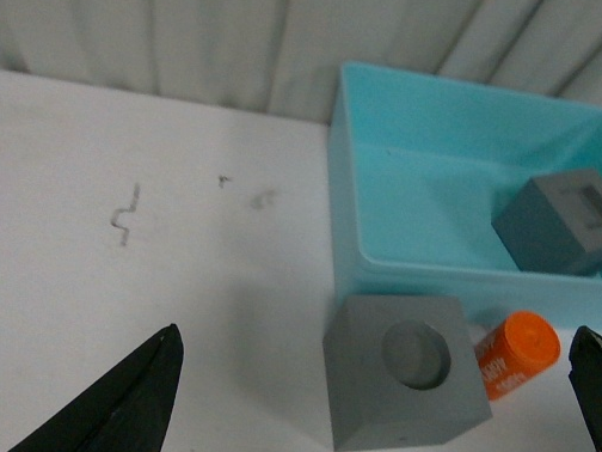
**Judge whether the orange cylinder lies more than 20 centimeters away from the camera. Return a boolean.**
true

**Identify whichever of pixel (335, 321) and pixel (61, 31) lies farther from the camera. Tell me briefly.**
pixel (61, 31)

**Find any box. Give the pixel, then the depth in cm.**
(354, 207), 36.2 centimeters

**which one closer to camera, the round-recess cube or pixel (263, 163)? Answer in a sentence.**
The round-recess cube sits closer.

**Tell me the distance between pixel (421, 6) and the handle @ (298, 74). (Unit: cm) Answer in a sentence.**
I can't spot any handle.

